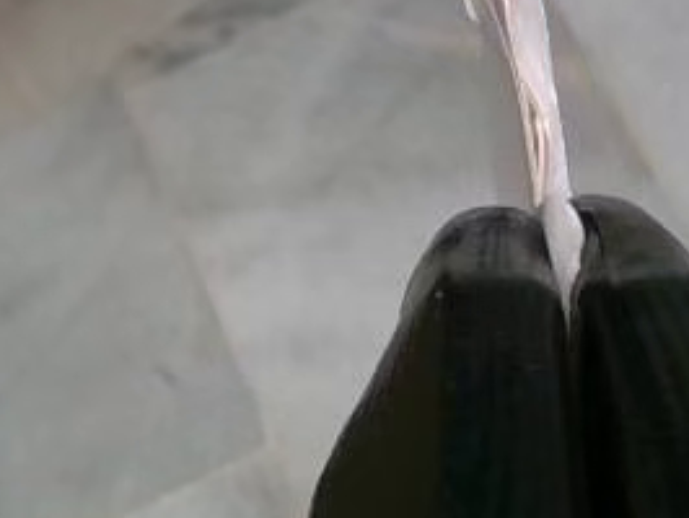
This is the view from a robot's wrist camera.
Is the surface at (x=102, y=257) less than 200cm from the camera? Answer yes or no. Yes.
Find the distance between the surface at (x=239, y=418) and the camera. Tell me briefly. Depth: 78.9cm.
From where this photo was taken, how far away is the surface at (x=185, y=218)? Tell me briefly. Estimated at 82.1cm.
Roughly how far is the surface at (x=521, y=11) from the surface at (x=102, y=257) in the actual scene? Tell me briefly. My estimate is 75.9cm.
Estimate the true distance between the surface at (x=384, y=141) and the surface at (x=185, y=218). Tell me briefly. My estimate is 17.2cm.
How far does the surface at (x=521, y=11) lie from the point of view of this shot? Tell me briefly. Maybe 12.0cm.
